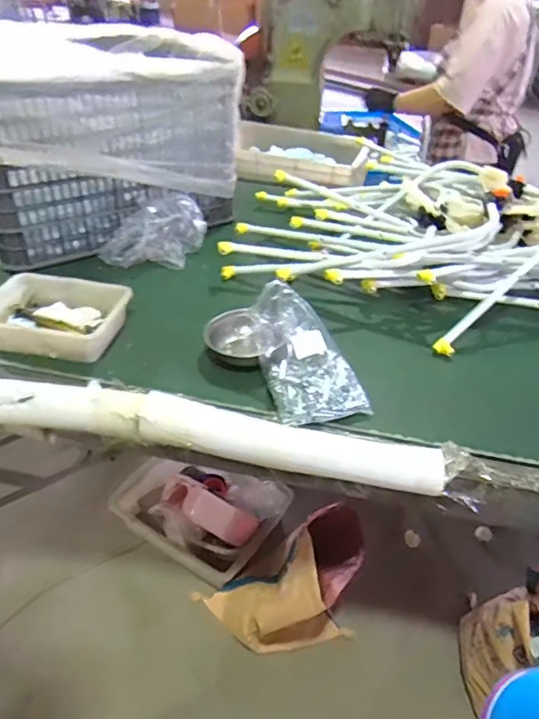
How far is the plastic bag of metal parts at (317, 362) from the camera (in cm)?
94.1
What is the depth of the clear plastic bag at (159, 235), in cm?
127.1
